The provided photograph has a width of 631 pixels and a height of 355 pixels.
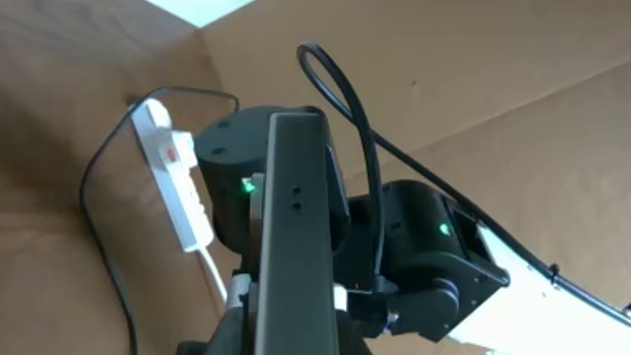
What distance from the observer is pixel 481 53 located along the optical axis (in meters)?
0.971

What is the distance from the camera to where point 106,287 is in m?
0.523

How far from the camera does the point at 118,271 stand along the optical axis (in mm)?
550

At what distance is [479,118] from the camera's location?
98.4cm

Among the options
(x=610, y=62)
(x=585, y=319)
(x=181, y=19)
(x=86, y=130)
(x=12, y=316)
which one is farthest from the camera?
(x=181, y=19)

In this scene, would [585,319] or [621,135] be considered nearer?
[585,319]

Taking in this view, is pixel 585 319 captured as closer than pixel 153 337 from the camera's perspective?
Yes

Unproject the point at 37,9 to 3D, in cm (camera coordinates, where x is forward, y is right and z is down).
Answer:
(58.6, -31.3, -18.9)

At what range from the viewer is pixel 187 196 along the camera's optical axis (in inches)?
27.99

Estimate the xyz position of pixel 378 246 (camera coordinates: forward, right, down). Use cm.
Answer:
(28.5, 3.3, 3.6)

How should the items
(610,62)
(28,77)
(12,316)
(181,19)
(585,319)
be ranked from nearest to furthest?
1. (585,319)
2. (12,316)
3. (28,77)
4. (610,62)
5. (181,19)

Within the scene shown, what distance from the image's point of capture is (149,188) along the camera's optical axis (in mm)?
678

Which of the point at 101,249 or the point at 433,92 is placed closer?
the point at 101,249

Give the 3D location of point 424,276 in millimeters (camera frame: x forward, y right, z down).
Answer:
(287, 57, 51)

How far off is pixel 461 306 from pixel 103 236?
387mm

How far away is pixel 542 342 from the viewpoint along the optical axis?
33.5 cm

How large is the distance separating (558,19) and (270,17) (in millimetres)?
535

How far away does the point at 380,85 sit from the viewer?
3.351 ft

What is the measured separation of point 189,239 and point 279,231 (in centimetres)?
63.2

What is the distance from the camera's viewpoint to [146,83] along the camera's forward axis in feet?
2.572

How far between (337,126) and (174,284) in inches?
20.01

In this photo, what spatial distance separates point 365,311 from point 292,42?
0.857 metres

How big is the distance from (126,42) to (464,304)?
653 mm
